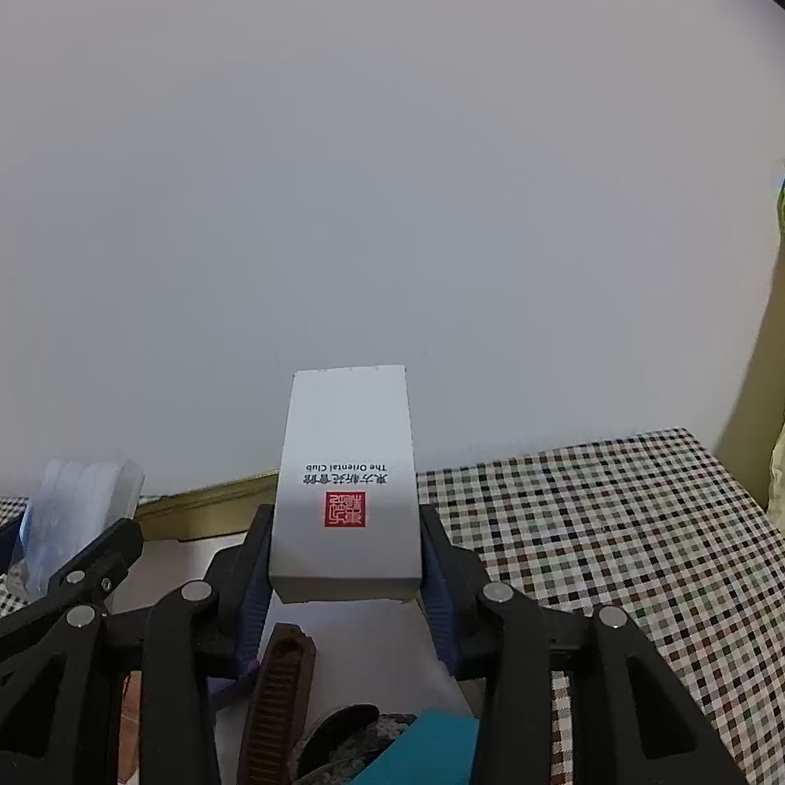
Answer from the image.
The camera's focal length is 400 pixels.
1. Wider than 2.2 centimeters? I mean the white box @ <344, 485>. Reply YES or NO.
YES
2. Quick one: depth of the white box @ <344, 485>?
4 inches
